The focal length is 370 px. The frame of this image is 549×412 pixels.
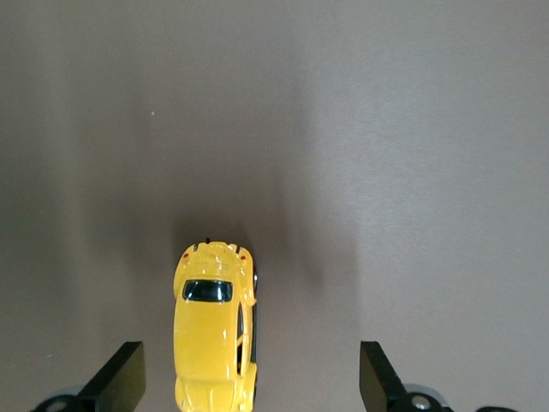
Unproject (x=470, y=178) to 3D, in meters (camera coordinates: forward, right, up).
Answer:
(0.201, 0.109, 0.015)

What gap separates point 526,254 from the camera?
0.671ft

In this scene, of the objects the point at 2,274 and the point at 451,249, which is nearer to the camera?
the point at 451,249

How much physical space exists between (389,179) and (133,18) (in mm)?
168

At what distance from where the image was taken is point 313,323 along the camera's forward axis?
0.220m

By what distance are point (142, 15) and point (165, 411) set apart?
242 millimetres

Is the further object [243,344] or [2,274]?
[2,274]

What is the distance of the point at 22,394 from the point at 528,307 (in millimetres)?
324

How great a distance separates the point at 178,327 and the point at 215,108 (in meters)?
0.120

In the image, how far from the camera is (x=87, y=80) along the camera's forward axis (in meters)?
0.208

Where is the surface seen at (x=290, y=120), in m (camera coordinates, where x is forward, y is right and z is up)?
(0.203, 0.009, 0.047)

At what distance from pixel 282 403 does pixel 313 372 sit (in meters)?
0.029

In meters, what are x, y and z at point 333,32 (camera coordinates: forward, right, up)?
(0.195, 0.032, 0.093)

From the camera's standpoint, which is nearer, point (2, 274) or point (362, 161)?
point (362, 161)

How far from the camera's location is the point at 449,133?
19.8 centimetres

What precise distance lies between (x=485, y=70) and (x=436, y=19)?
37 millimetres

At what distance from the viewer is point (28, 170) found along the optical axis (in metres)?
0.218

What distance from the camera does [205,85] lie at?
20.4cm

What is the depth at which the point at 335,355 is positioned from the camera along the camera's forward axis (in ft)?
0.727

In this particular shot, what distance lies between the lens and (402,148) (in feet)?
0.660

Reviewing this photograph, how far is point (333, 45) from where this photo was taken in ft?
0.643
